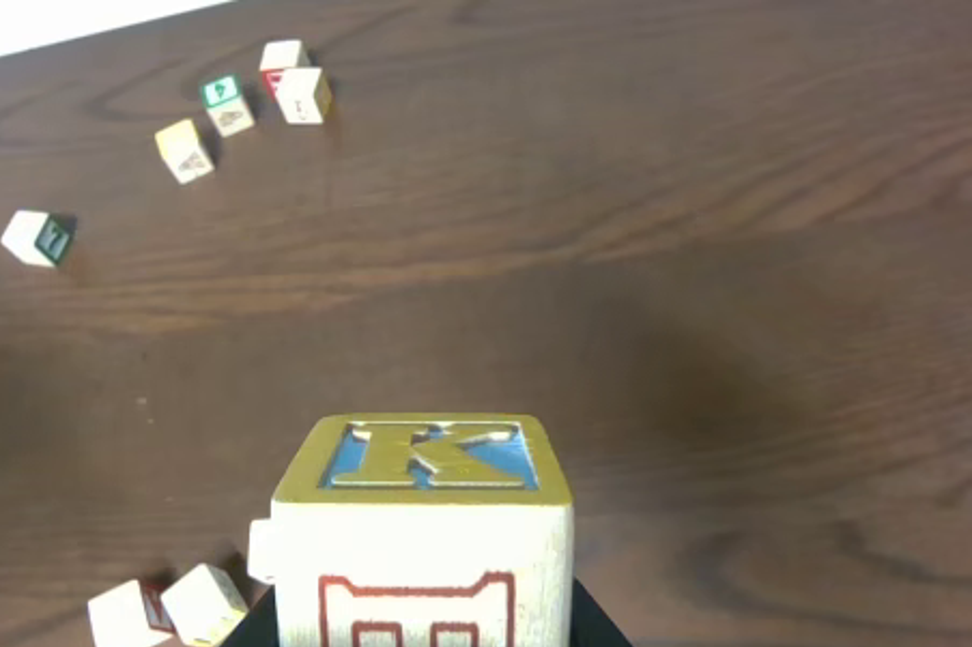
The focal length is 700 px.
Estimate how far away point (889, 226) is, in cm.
41.5
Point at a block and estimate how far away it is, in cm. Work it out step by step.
Location: (424, 508)
Endpoints: (276, 593), (570, 593)
Size in pixels = 570 − 276 = 294 px
Actual size ≈ 3.1 cm
Distance = focal length × actual size ÷ size in pixels = 700 × 3.1 ÷ 294 = 7.4 cm
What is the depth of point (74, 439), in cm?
46.7
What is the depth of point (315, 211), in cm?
50.9
